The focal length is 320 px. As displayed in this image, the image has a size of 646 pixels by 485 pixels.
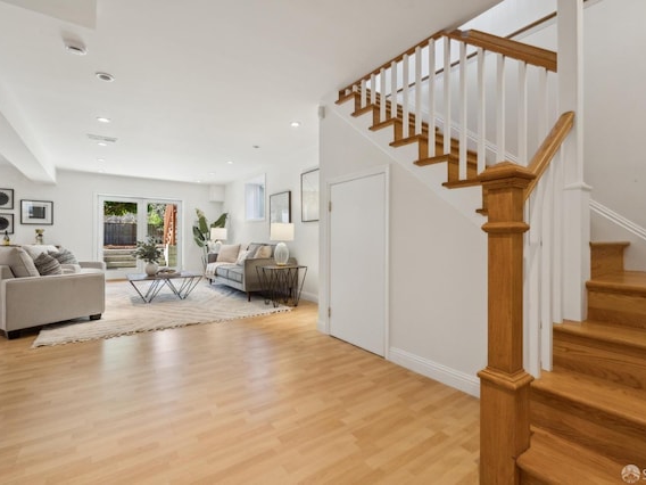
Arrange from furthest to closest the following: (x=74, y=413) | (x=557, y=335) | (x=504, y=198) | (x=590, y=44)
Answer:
(x=590, y=44), (x=74, y=413), (x=557, y=335), (x=504, y=198)

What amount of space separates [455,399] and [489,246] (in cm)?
139

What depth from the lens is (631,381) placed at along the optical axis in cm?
123

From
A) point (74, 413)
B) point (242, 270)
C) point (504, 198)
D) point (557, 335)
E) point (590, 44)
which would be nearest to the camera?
point (504, 198)

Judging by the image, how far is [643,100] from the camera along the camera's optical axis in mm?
2119

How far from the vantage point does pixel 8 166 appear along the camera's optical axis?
22.1ft

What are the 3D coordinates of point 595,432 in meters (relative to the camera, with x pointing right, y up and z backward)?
(0.98, -0.68, -1.12)

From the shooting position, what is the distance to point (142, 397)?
2165 millimetres

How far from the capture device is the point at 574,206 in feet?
4.93

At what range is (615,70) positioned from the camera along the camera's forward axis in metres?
2.24

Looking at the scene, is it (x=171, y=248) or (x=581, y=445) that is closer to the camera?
(x=581, y=445)

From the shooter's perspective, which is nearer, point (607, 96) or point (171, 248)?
point (607, 96)

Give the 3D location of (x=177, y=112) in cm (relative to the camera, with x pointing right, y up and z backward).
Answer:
(-173, 156, -389)

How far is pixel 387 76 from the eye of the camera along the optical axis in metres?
3.34

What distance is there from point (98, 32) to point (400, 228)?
8.88 ft

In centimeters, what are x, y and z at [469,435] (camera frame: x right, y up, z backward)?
(79, -103, -168)

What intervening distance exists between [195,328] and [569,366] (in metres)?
3.54

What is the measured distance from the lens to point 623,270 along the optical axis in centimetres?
216

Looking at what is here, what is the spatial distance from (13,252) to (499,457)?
185 inches

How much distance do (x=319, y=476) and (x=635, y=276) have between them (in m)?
2.11

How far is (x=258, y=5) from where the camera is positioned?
209cm

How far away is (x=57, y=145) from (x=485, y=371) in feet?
22.0

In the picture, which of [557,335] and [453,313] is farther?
[453,313]
